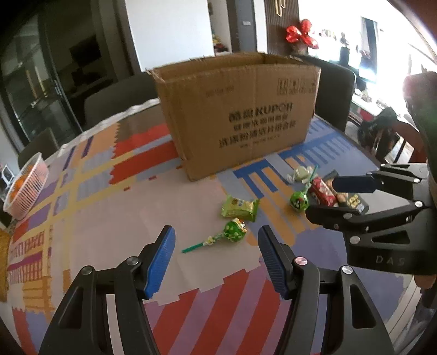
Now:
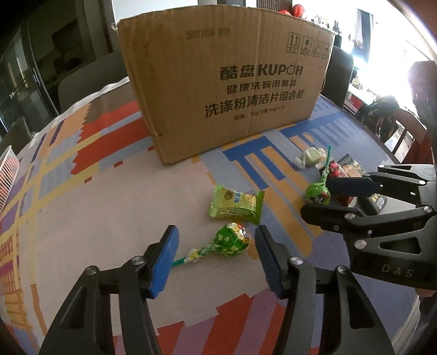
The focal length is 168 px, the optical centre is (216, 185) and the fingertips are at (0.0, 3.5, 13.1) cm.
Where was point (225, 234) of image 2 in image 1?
[230, 225]
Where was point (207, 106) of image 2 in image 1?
[220, 140]
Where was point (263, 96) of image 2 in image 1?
[261, 129]
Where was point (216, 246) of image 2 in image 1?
[225, 233]
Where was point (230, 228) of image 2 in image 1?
[234, 221]
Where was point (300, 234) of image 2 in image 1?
[285, 230]
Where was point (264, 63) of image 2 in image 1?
[260, 106]
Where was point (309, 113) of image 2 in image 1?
[303, 137]
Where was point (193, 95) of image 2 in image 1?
[211, 133]
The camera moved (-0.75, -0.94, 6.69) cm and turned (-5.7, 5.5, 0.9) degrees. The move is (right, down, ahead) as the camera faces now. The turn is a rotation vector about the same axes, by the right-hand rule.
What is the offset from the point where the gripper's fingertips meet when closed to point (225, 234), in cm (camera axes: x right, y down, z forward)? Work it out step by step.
Match in image 1: (230, 225)
Lens distortion: small
With the camera's turn undone = (230, 225) rotated by (5.7, -5.5, -0.9) degrees = (214, 207)
Shift in y = 207 - 234 = -27 px
Pixels from centre = 207 - 185 = 22 px
Depth = (focal length * move down - pixels from centre * move ahead) / shift = (168 * (-0.94) - 22 * 6.69) / (-27) = (-157.92 - 147.18) / (-27) = -305.1 / (-27) = 11.3 cm
Right of the camera = (x - centre x) * depth / focal length = (225 - 216) * 11.3 / 168 = 0.6 cm
Down from the camera = (y - centre y) * depth / focal length = (234 - 185) * 11.3 / 168 = 3.3 cm
Offset = (right, down, depth) - fingertips = (0.6, 3.3, 11.3) - (0.0, 3.5, 13.1) = (0.6, -0.2, -1.8) cm
Between the fingers? yes
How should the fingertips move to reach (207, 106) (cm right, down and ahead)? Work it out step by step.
Match in image 1: (220, 140)
Lens distortion: too large to triangulate
Depth by eye: about 13.6 cm
Right of the camera: about -0.8 cm
Down from the camera: about -7.0 cm
Offset = (right, down, depth) - fingertips = (-0.8, -7.0, 13.6) - (0.0, 3.5, 13.1) = (-0.8, -10.5, 0.5) cm
Between the fingers? no
